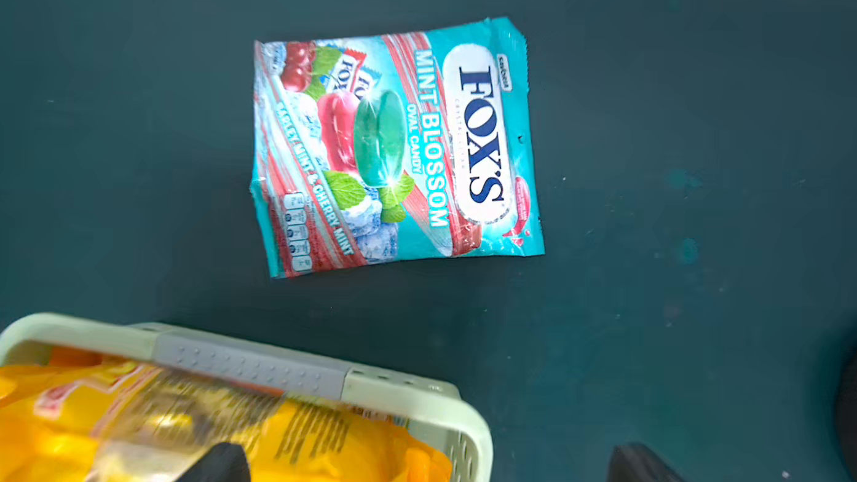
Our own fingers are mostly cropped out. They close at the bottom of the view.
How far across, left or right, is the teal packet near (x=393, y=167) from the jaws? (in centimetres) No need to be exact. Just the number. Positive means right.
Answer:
-2
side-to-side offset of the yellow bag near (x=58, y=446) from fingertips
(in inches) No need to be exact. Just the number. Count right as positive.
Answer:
-5
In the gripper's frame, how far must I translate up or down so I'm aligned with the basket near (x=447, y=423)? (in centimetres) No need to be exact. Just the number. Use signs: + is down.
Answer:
5
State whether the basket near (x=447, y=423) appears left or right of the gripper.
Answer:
right
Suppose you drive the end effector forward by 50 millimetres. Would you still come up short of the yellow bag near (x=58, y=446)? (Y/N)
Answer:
N
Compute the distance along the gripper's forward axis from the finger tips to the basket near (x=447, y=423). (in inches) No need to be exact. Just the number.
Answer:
2
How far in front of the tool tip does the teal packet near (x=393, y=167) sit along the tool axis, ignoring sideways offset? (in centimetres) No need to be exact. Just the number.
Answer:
17
